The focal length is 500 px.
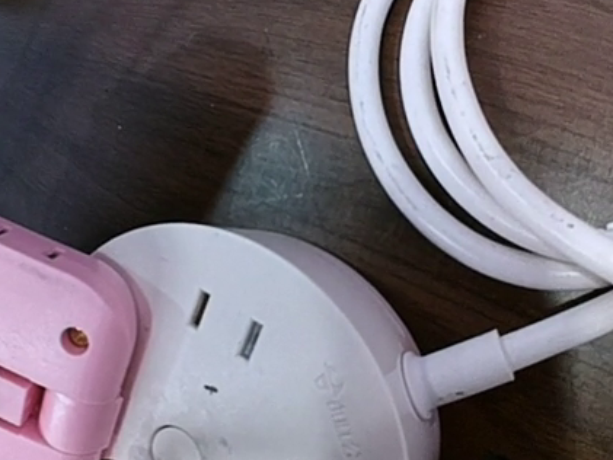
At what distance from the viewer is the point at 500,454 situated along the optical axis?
0.095 m

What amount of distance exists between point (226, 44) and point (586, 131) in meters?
0.097

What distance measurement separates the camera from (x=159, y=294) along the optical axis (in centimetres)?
9.7

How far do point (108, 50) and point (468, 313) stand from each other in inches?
5.51

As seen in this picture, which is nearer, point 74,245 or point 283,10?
point 283,10

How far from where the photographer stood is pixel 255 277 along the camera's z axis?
89 millimetres

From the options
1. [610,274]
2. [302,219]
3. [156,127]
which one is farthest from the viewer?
[156,127]

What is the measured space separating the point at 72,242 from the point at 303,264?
0.098 metres

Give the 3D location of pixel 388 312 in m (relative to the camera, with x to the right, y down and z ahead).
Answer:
(0.016, 0.017, 0.098)

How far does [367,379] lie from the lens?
0.079 meters

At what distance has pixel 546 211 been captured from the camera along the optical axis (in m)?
0.080

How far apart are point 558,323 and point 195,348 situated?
0.230ft

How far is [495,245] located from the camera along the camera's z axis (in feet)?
0.310

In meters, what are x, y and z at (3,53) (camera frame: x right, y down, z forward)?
(-0.137, -0.080, 0.185)

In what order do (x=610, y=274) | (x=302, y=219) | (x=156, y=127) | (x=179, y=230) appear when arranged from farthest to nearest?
1. (x=156, y=127)
2. (x=302, y=219)
3. (x=179, y=230)
4. (x=610, y=274)

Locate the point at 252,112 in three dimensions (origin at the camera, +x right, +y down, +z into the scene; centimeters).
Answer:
(-1.4, -3.1, 12.7)

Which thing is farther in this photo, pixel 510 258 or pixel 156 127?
pixel 156 127

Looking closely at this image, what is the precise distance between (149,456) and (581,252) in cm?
9.5

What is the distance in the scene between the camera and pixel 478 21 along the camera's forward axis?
10.4cm

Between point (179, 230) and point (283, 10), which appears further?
point (283, 10)

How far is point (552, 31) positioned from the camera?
97 mm

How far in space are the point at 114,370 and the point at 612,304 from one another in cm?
9.7

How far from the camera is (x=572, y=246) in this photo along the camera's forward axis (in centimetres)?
7.8
